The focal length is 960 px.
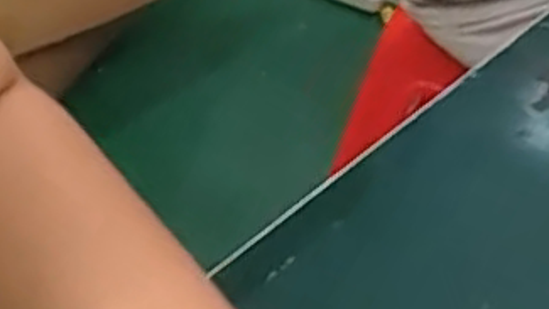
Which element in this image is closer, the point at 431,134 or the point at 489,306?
the point at 489,306

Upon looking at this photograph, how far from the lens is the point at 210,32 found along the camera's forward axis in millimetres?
1517

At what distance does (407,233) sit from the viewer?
40.0cm

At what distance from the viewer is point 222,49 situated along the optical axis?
151.2 cm

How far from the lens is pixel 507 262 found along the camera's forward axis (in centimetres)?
39.0

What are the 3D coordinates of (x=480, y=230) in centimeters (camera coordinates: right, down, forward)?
(8.3, 3.1, 40.2)

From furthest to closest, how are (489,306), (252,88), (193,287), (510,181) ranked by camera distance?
(252,88) > (510,181) > (489,306) > (193,287)

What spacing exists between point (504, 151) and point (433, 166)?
0.111ft

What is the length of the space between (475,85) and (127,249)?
243mm

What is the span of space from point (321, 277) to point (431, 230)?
52 millimetres

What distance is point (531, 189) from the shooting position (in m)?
0.421

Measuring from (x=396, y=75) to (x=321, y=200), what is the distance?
0.585 meters

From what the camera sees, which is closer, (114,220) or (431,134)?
(114,220)

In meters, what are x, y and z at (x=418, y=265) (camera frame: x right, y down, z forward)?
(0.056, 0.044, 0.389)

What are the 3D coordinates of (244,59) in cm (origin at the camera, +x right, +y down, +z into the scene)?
(-4.9, -14.9, 151.5)

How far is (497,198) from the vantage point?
418 mm

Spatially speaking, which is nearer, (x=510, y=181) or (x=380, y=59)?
(x=510, y=181)

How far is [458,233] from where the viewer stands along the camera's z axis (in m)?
0.400

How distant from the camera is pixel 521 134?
1.472 ft

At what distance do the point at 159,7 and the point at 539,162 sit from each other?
44.38 inches

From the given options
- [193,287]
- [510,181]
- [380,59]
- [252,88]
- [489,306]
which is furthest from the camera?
[252,88]

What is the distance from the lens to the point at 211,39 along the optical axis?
1515 mm

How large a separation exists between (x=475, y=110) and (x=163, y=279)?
228mm
